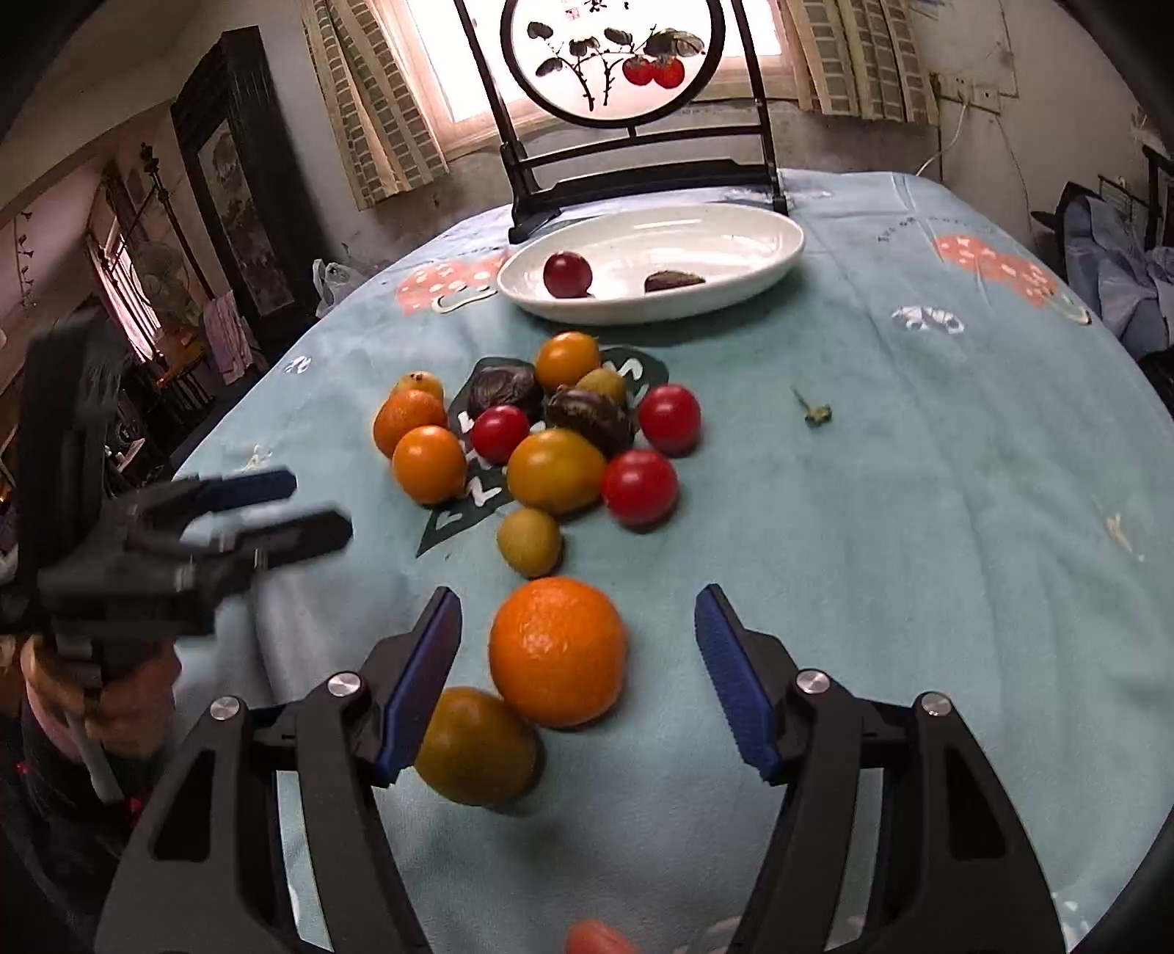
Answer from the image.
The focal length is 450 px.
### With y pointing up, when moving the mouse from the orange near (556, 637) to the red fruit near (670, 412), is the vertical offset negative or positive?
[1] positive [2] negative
[1] positive

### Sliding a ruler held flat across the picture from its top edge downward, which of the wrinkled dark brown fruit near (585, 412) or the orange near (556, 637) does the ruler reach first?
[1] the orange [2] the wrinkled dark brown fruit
[2] the wrinkled dark brown fruit

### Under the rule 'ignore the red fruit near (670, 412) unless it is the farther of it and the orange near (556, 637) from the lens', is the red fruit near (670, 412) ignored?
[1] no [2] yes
[1] no

